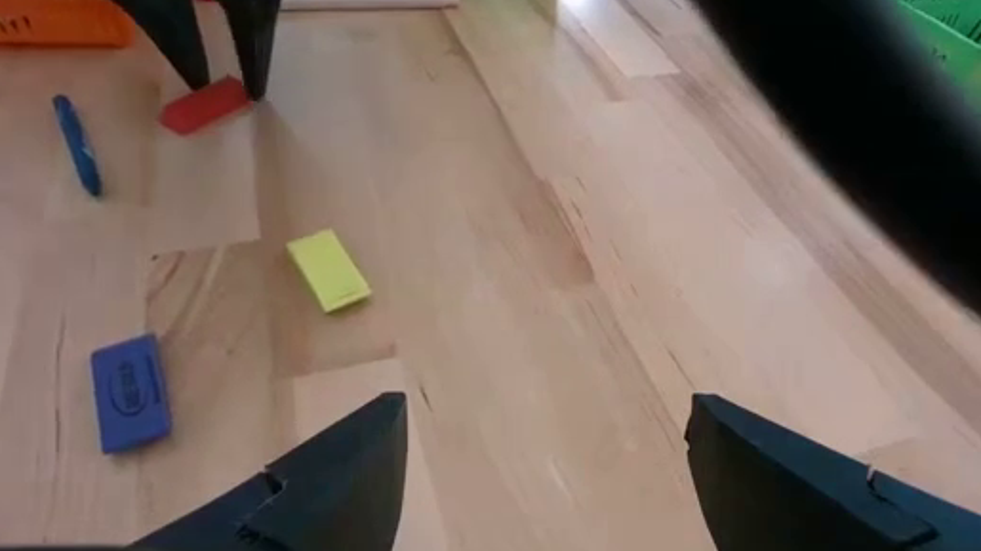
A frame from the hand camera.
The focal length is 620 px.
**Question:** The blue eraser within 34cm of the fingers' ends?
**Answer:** yes

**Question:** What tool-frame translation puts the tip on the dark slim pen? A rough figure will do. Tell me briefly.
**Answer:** 23cm left, 3cm up and 23cm forward in the gripper frame.

